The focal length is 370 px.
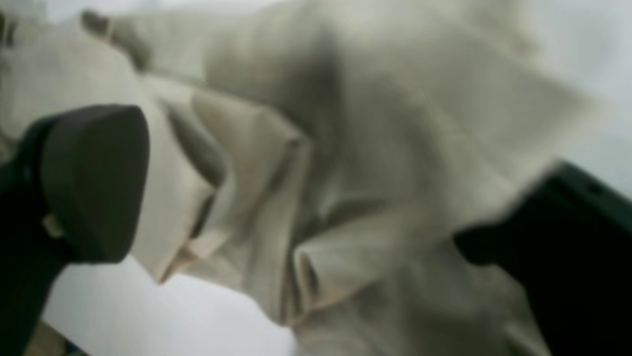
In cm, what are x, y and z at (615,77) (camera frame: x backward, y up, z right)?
(-9.7, 2.6, 7.5)

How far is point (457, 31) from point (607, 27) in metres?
0.041

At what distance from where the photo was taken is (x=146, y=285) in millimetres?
215

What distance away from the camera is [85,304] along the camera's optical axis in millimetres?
259

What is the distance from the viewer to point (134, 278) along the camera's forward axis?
0.726 ft

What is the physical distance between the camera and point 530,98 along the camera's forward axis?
84mm

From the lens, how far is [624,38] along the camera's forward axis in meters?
0.095

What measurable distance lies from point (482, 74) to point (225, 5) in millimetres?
115

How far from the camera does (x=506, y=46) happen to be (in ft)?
0.279

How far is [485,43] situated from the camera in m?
0.086

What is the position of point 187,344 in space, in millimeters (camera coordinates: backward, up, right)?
(-202, -89, -70)

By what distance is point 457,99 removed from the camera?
0.286 ft

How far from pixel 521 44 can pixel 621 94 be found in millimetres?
34

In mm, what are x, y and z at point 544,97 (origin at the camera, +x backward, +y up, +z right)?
(-83, 18, 49)

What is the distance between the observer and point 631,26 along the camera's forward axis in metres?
0.094
